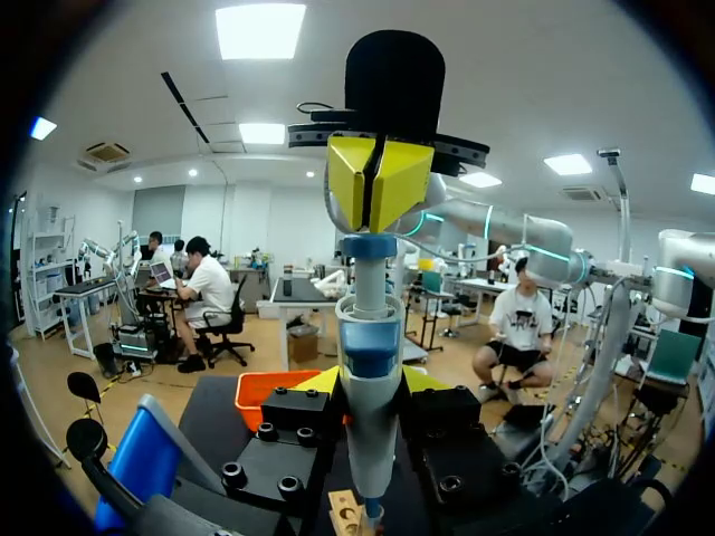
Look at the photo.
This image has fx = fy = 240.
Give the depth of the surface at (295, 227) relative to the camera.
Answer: Around 504.8 centimetres.
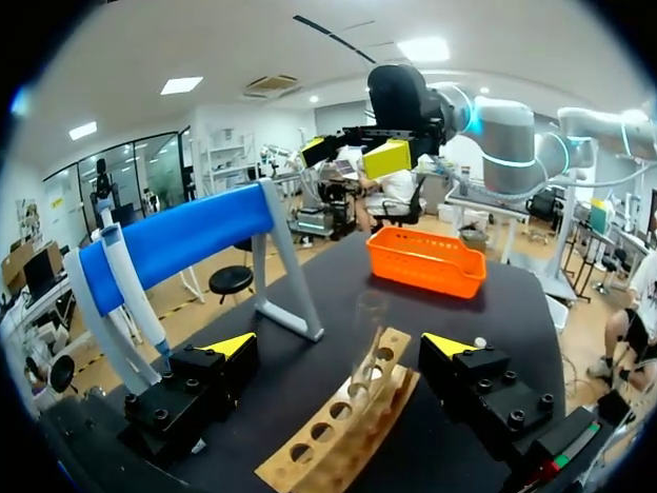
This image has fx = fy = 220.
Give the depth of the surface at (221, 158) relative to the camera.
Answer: Around 410.8 centimetres.
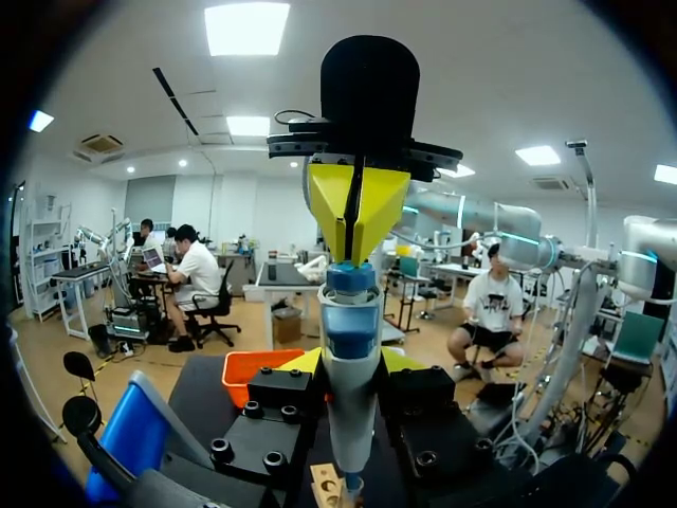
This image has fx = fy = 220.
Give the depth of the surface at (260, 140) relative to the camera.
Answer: Around 300.4 centimetres.
